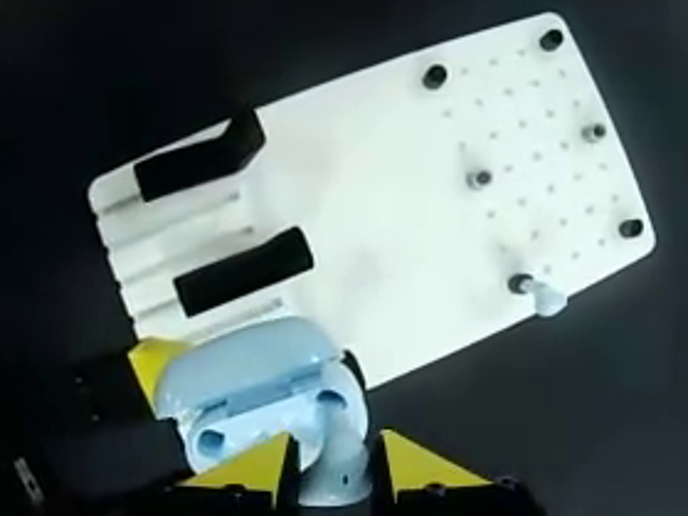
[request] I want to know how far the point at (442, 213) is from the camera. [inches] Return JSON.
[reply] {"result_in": 10.7}
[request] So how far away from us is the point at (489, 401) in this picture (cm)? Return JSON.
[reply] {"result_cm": 27.8}
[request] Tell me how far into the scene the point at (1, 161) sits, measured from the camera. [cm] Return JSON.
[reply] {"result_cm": 26.3}
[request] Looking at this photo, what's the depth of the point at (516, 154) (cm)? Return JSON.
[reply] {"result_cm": 27.7}
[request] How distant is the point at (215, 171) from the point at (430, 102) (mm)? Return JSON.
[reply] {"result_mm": 121}
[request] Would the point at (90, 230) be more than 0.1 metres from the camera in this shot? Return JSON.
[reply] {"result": true}
